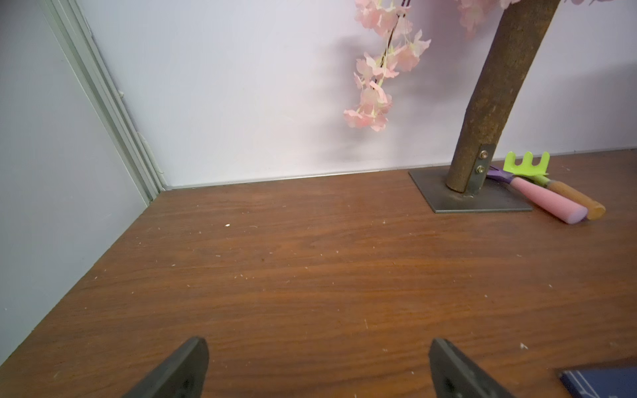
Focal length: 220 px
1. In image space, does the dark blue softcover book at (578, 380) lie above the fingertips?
nope
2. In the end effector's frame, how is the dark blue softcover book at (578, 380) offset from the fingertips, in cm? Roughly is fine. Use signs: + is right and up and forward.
19, -9, 3
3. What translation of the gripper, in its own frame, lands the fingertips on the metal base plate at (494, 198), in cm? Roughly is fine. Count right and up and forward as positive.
27, -5, 25
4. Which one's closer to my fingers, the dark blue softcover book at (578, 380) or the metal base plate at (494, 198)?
dark blue softcover book
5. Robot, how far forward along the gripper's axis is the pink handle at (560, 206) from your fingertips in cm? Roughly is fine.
21
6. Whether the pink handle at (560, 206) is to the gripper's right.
yep
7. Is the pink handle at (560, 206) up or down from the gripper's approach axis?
down
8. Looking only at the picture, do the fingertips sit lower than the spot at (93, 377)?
nope
